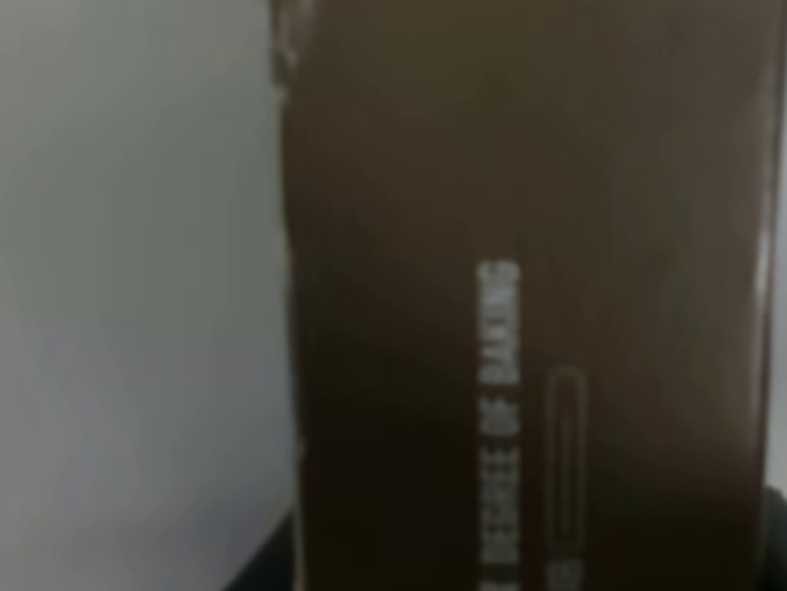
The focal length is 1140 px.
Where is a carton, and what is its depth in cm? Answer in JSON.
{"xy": [530, 208], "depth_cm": 8.0}
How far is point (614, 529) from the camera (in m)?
0.085
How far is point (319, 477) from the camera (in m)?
0.085
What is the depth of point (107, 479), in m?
0.165
